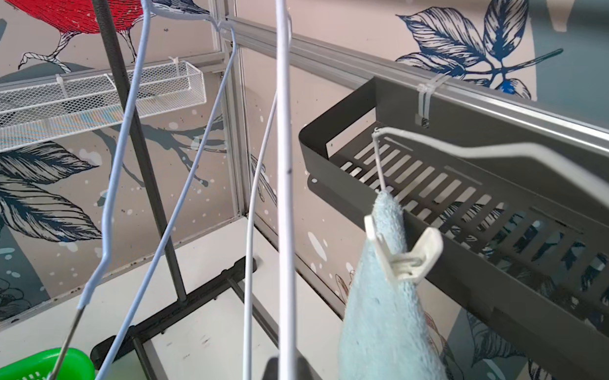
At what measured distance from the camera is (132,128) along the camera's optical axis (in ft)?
1.362

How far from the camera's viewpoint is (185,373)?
0.519 metres

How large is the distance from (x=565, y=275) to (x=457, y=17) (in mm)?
241

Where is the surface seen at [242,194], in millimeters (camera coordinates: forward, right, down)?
(854, -164, 11)

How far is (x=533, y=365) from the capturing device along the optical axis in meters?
0.401

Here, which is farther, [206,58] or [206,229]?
[206,229]

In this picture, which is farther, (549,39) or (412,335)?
(549,39)

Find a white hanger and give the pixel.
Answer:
[283,149]

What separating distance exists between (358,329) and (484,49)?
0.906 ft

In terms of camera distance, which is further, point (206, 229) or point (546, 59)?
point (206, 229)

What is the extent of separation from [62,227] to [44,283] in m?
0.124

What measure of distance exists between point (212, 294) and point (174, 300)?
0.241 feet

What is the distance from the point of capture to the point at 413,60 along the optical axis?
393 mm

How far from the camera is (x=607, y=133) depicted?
246 millimetres

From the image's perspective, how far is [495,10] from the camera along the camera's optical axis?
31.5cm

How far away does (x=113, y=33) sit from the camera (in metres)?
0.356

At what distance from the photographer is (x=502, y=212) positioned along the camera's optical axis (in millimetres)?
288

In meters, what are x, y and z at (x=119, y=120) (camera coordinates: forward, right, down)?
(0.515, -0.299, -0.105)
